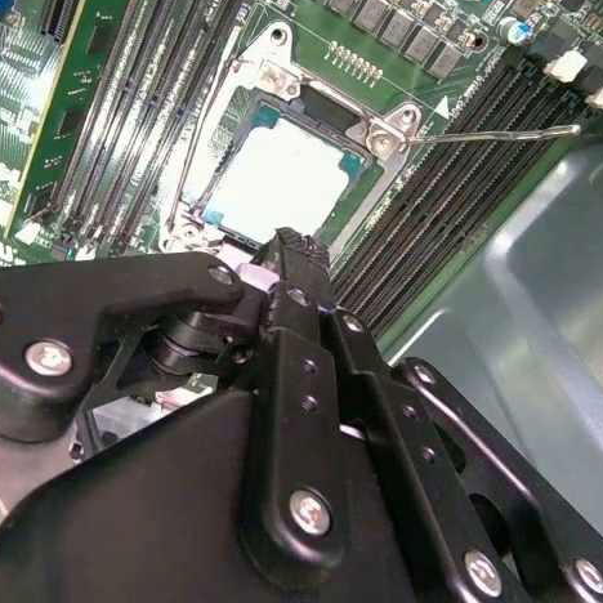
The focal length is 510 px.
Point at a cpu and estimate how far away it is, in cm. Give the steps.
Location: (286, 178)
Edges: (250, 238), (311, 135)
Size in pixels = sqrt((311 - 250)**2 + (238 - 135)**2) = 120 px
Physical size ~ 4.8 cm
Depth = focal length * physical size / size in pixels = 510 * 4.8 / 120 = 20.4 cm
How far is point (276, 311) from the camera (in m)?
0.11
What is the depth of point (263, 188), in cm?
19.9
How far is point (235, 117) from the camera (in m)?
0.19
